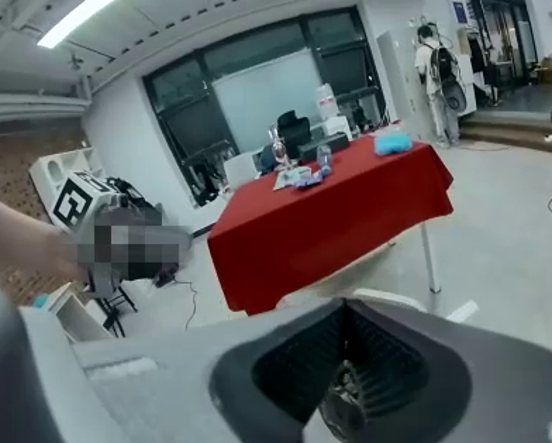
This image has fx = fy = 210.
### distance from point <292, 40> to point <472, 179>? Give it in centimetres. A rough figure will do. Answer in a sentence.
Measured point to point, point <292, 40> and point <472, 179> are 330 centimetres apart.

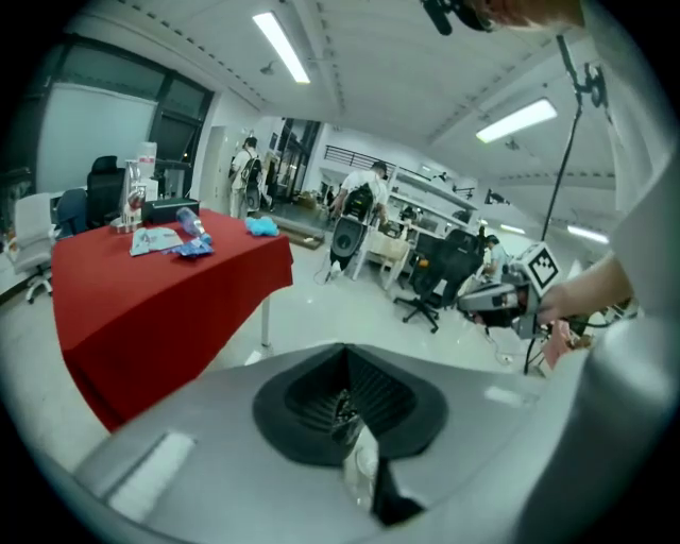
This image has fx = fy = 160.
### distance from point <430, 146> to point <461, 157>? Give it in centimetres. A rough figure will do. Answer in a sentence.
Measured point to point, point <430, 146> and point <461, 157> are 89 centimetres apart.

